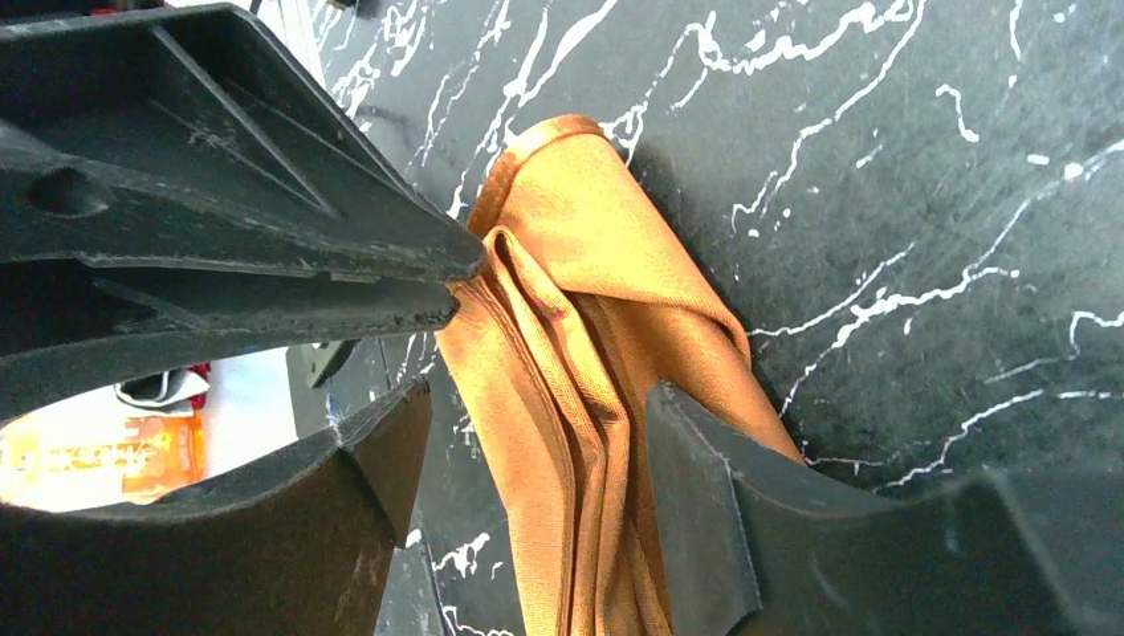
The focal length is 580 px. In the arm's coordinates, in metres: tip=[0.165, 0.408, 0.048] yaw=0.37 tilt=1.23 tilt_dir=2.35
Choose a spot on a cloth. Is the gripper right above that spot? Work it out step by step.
Cloth: pixel (595, 317)
Spot straight below the gripper: (553, 392)
Error right in the picture ≈ 0.009 m
Error up in the picture ≈ 0.020 m
Picture right, in the arm's axes = (cos(yaw), sin(yaw)) = (cos(0.37), sin(0.37)) = (0.932, 0.362)
Picture up, in the arm's axes = (-sin(yaw), cos(yaw)) = (-0.362, 0.932)
Move = error right * picture right + error up * picture up = 0.009 * (0.932, 0.362) + 0.020 * (-0.362, 0.932) = (0.001, 0.022) m
New position = tip + move = (0.165, 0.408) + (0.001, 0.022) = (0.166, 0.430) m
Distance to move = sqrt(0.001^2 + 0.022^2) = 0.022 m
Lined up (within 0.02 m)? 0.022 >= 0.02, so no
